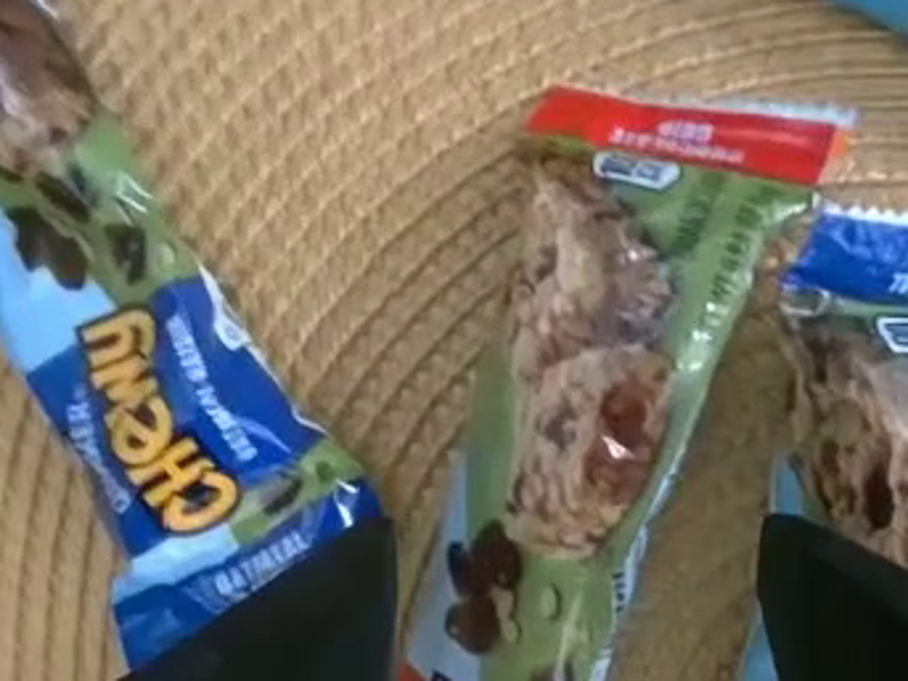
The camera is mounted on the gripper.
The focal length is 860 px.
1. Is the gripper lined up with the blue-topped bar near (904,414) to within 0.032 m?
No.
